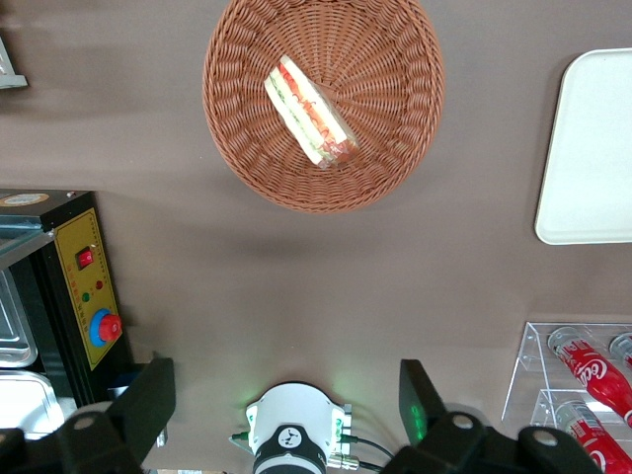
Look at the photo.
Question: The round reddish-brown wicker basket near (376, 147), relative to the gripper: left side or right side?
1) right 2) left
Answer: 1

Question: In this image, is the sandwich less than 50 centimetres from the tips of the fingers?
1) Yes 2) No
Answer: 1

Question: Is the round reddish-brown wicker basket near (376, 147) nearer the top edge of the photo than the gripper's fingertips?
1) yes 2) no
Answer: 1

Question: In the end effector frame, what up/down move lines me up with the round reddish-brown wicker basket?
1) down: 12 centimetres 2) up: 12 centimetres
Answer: 2

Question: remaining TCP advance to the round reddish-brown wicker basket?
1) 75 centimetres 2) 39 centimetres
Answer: 2

